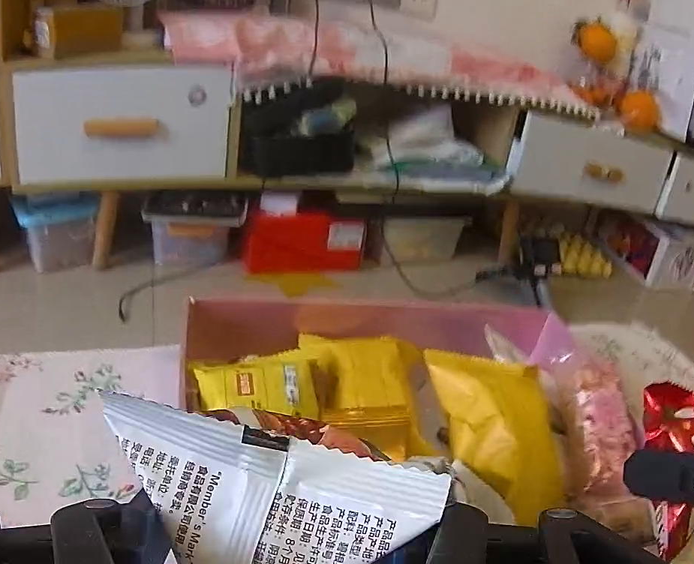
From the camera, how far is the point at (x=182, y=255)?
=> Around 103.6 centimeters.
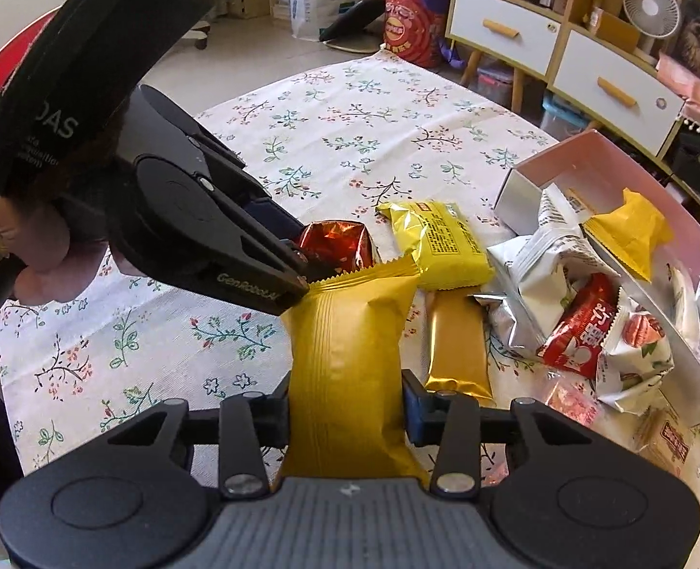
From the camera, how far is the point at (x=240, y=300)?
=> Around 12.8 centimeters.
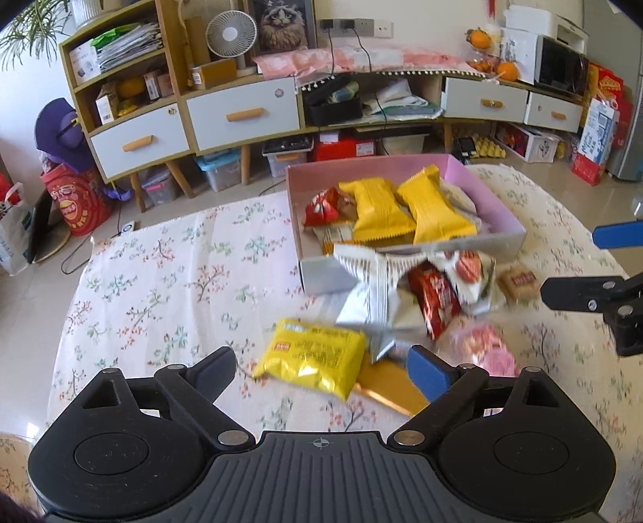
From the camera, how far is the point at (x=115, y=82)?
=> Around 74.2 centimeters.
